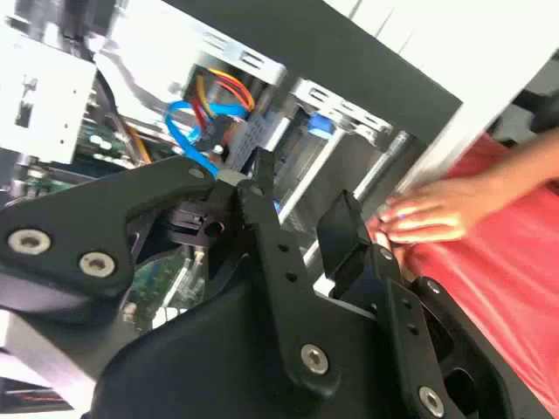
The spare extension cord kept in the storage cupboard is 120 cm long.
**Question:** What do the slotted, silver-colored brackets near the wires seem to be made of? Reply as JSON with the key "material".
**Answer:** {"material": "metal"}

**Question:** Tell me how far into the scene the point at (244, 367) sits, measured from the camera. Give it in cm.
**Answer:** 6.3 centimetres.

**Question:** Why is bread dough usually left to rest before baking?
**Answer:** Resting gives the yeast time to produce gas that makes the dough rise.

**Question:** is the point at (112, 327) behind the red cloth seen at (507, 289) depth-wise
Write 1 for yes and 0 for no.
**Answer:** 0

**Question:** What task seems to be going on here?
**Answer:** Someone seems to be using a gripper to work on the inside of an open computer.

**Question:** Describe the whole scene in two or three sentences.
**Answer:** A black gripper with silver screws reaches over what looks like the open inside of a computer, with metal brackets, circuit boards and colored wires. On the right, a person's hand rests near the edge, in front of red fabric.

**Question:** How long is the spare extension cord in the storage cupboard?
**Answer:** 120 cm

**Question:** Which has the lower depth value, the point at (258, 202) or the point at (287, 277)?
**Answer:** The point at (287, 277).

